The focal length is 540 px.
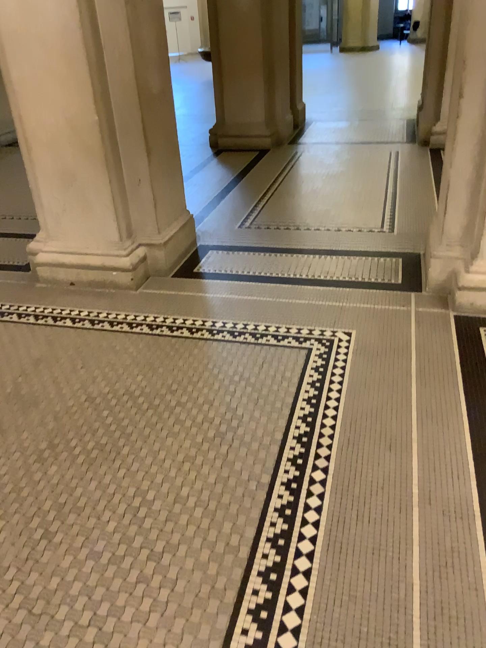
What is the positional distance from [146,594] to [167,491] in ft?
1.33

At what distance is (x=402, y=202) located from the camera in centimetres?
461

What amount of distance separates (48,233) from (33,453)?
1826mm

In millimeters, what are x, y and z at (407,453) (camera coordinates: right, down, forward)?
(637, 524, 2068)

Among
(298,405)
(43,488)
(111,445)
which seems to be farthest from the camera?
(298,405)

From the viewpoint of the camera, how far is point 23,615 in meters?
1.60

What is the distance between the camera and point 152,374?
2.65m

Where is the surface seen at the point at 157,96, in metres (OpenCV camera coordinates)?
(-0.53, -1.37, 3.33)

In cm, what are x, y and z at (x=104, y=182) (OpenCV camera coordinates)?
(-84, -82, 328)

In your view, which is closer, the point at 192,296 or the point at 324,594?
the point at 324,594

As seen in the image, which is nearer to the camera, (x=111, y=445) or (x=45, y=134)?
(x=111, y=445)

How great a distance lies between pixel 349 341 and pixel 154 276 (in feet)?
4.87

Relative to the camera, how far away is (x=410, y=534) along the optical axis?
69.1 inches

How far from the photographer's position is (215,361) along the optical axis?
107 inches

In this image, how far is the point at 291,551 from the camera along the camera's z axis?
173 cm

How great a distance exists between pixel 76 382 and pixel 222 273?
1.36 m

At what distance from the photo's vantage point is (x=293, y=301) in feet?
10.5

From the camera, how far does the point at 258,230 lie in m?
4.29

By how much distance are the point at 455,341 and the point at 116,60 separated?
7.89 ft

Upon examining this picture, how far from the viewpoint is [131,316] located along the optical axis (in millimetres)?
3141

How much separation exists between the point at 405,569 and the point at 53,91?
2967 mm

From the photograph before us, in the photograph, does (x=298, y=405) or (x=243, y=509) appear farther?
(x=298, y=405)

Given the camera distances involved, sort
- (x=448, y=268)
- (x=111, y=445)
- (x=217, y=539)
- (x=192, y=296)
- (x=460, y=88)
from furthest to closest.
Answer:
(x=192, y=296) > (x=448, y=268) > (x=460, y=88) > (x=111, y=445) > (x=217, y=539)
